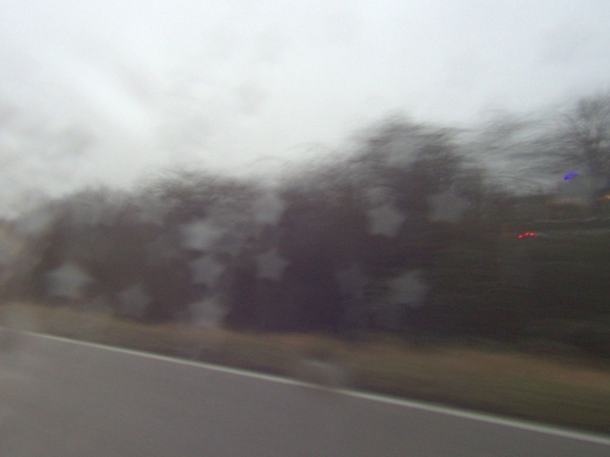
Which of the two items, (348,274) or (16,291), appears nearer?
(348,274)

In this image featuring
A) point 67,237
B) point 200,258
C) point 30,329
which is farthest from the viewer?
point 67,237

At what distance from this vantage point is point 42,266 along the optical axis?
19.3 metres

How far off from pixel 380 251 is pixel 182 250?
636 centimetres

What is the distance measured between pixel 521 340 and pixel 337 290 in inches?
146

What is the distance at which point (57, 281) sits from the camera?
17252mm

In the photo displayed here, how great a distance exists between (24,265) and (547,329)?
1974 cm

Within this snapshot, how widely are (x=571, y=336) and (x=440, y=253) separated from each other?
2.52 metres

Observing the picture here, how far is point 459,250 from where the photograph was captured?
8977 mm

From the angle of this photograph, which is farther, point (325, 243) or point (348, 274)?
point (325, 243)

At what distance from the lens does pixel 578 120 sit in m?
12.4

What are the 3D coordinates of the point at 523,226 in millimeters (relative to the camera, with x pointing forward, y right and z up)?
(9327, 3748, 21)

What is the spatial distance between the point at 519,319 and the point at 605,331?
1209 mm

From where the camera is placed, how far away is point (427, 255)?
9.22m

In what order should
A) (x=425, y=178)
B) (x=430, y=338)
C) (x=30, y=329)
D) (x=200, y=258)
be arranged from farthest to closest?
(x=200, y=258) → (x=425, y=178) → (x=30, y=329) → (x=430, y=338)

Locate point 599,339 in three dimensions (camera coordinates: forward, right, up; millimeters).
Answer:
(8375, 4506, -1685)

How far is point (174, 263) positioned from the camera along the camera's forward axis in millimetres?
14163

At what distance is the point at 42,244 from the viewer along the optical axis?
760 inches

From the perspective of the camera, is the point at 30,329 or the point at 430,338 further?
the point at 30,329

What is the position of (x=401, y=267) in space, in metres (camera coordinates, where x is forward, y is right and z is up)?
(9.79, 1.80, -0.72)

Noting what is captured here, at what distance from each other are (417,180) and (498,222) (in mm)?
2256

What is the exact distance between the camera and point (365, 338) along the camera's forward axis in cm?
1083

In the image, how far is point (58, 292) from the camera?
17.9 m
